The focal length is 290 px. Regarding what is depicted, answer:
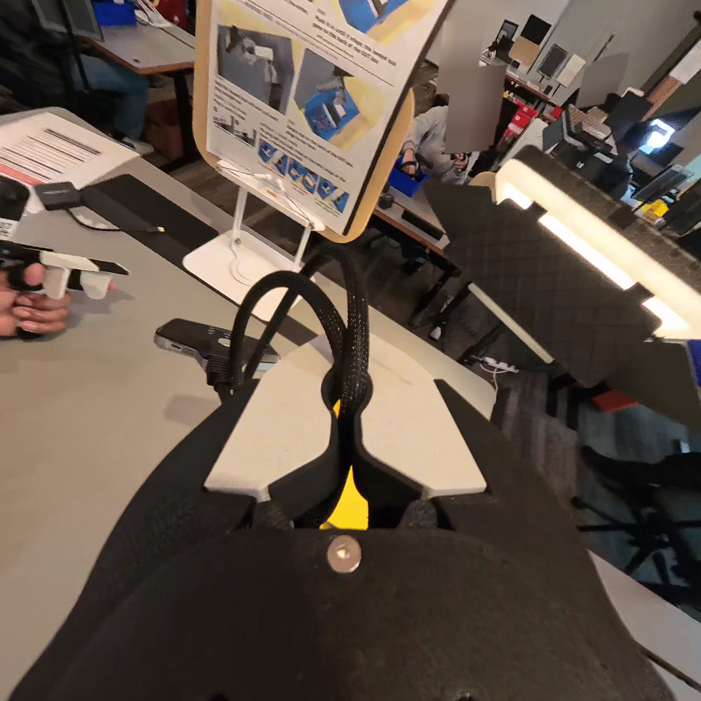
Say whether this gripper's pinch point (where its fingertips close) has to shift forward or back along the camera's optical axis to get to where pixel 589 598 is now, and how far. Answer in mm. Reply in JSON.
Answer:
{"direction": "back", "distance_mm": 97}

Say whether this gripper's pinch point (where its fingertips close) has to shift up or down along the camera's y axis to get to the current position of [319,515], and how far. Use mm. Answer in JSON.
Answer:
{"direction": "down", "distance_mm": 62}

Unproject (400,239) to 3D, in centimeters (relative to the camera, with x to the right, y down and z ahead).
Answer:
(30.2, -66.9, 177.0)

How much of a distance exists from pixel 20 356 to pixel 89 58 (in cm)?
243.0

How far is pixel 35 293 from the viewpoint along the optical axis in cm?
39.8

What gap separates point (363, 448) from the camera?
73 millimetres

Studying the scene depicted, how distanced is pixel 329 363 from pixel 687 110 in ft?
20.050

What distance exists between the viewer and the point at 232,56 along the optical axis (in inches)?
16.28

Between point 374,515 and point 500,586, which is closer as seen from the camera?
point 500,586

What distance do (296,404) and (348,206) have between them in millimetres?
450

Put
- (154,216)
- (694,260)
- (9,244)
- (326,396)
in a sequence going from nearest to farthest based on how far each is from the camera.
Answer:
1. (326,396)
2. (694,260)
3. (9,244)
4. (154,216)

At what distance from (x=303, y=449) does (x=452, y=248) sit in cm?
27.4

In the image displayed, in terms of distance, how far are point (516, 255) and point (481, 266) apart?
29mm

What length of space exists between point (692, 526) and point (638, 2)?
6220mm

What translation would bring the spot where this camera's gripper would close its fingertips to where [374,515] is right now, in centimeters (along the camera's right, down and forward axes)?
(3.4, 23.9, 26.8)

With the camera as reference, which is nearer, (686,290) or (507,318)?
(686,290)

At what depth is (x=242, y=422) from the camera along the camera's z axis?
0.262 feet

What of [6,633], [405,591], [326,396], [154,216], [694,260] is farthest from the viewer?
[154,216]

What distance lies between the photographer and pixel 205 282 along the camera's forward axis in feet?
1.850

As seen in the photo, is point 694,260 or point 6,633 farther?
point 6,633

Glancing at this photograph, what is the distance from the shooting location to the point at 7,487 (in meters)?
0.343

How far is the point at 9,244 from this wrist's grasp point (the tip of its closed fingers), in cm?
48.0

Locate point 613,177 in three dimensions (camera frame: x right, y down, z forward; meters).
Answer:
(2.348, -1.540, 2.625)

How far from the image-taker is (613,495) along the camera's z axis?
196.0cm

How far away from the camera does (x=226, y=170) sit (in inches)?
19.57

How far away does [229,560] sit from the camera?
49mm

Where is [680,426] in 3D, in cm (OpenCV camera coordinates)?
(286.9, 66.5, 255.7)
